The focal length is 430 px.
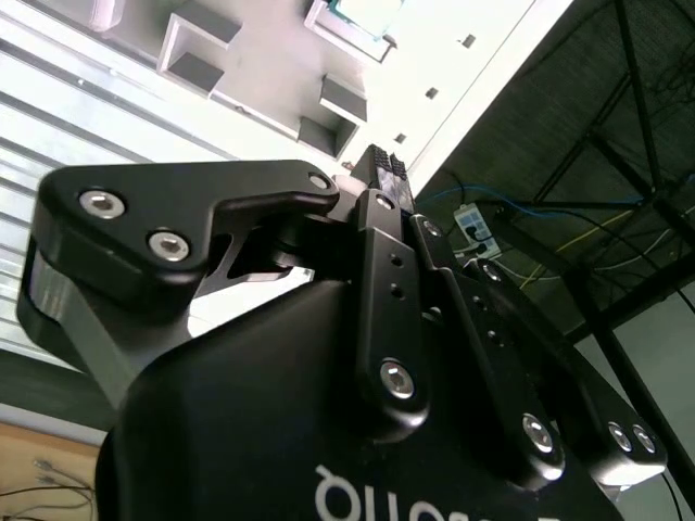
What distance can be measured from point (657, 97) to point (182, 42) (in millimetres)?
1294

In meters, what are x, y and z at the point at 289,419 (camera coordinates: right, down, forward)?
(-0.008, 0.024, 0.064)

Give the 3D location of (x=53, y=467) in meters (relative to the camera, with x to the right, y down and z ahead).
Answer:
(-0.667, 0.477, 0.973)

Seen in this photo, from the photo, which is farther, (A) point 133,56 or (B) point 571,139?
(B) point 571,139

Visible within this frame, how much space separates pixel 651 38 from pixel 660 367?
840 mm

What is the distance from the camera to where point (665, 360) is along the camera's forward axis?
1.13m

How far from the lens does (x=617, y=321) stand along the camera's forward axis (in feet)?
3.82

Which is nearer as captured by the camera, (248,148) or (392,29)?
(392,29)

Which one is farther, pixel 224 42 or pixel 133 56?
pixel 133 56

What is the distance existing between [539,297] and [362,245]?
5.306 ft

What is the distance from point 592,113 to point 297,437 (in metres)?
1.34

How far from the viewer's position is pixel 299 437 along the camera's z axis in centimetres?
6.2

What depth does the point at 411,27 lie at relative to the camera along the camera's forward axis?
0.893ft

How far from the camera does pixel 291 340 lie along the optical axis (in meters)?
0.08

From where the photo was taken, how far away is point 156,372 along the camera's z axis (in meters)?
0.06

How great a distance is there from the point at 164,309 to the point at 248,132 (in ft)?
0.91

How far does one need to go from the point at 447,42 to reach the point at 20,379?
1.90 m

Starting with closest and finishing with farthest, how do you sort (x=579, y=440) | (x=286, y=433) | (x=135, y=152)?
(x=286, y=433), (x=579, y=440), (x=135, y=152)

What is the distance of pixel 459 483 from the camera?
0.227 feet

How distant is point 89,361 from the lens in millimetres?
74

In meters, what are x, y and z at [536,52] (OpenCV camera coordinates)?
(0.475, -0.511, 1.056)

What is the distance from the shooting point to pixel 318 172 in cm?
12.4

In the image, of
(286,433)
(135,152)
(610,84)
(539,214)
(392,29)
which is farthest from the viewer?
(539,214)
